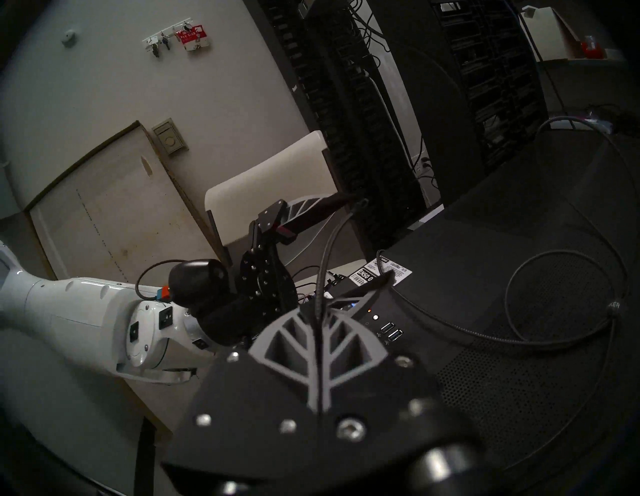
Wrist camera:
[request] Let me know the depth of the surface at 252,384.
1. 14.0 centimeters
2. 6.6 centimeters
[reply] 2. 6.6 centimeters
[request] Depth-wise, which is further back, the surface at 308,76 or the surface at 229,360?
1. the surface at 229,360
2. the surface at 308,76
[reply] 2. the surface at 308,76
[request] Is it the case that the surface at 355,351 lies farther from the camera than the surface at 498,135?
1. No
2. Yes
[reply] 1. No
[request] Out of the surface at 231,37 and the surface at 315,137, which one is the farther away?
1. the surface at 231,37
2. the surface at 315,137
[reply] 1. the surface at 231,37
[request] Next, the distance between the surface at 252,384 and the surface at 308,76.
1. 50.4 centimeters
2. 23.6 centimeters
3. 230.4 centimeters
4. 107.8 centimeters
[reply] 4. 107.8 centimeters
